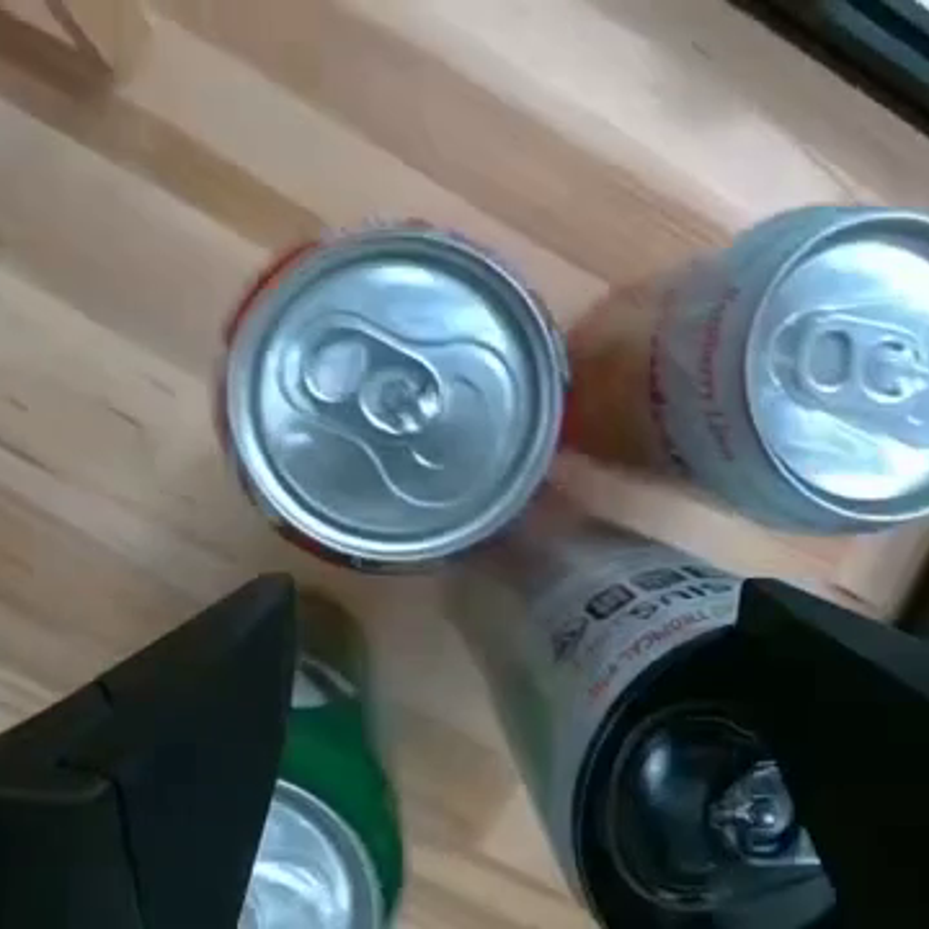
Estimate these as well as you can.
[request] Can you tell me how I should move the hand, sideways, vertically and forward or back, to get to the cola can at pixel x=801, y=372 (cm)?
[reply] 5.0 cm to the right / 1.8 cm up / 4.8 cm forward
[request] For alignment with the green can at pixel x=326, y=881, how much vertical motion in the tool frame does the gripper need (cm)?
[reply] 6.3 cm down
[request] Is the green can at pixel x=326, y=881 sitting left or right of the fingertips?
[reply] left
[request] How far in front of the tool tip does the green can at pixel x=326, y=881 sit along the gripper's pointing direction, ignoring sideways offset (cm)?
[reply] around 1.4 cm
